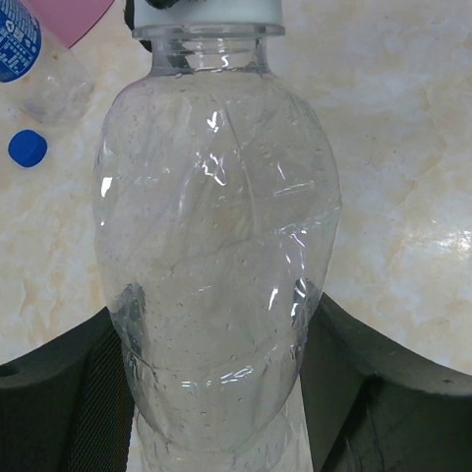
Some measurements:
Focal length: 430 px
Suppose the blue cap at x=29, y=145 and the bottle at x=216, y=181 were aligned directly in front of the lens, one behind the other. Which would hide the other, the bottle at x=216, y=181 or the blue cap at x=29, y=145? the bottle
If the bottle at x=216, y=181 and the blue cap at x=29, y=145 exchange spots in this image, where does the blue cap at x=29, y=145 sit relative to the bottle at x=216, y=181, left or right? right
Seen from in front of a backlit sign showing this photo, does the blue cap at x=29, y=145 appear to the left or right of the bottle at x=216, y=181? left
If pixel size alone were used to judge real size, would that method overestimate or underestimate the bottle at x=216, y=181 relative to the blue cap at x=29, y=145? overestimate
